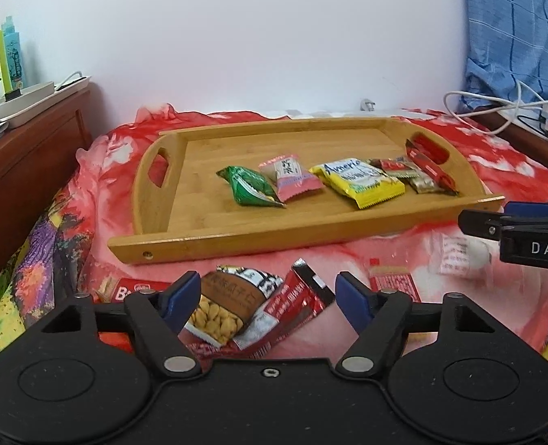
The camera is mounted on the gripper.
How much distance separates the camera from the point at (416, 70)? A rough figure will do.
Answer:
653 millimeters
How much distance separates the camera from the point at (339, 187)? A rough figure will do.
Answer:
274 millimeters
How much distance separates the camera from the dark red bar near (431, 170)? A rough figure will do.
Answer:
297 millimeters
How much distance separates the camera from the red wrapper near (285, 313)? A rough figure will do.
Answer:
186 millimeters
